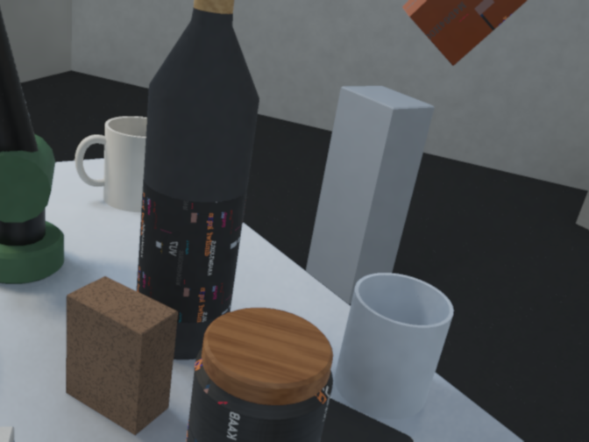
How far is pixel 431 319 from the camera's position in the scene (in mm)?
555

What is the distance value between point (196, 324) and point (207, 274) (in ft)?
0.16

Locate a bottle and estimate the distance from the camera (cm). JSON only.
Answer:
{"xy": [196, 174], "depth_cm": 47.8}

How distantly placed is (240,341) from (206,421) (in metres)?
0.05

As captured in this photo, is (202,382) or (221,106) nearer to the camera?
(202,382)

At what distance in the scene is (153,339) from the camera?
0.44 m

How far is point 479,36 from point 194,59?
13.32 inches

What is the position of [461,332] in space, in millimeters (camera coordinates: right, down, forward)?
(539, 361, 2009)

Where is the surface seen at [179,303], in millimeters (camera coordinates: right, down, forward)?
(-98, 71, 527)

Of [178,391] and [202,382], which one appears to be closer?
[202,382]

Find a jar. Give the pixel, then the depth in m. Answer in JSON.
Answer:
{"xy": [260, 379], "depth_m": 0.325}

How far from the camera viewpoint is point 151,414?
1.554ft

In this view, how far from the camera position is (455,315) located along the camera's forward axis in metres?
2.10

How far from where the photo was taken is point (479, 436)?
1.723ft

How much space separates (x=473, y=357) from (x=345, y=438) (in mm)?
1516

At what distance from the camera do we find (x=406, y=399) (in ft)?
1.71

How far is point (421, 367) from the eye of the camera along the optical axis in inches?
20.04

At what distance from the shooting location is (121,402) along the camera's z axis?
1.508ft

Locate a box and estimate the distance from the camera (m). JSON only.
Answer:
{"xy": [119, 352], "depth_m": 0.443}

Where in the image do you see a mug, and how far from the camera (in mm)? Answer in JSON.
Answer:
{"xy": [389, 349], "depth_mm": 499}
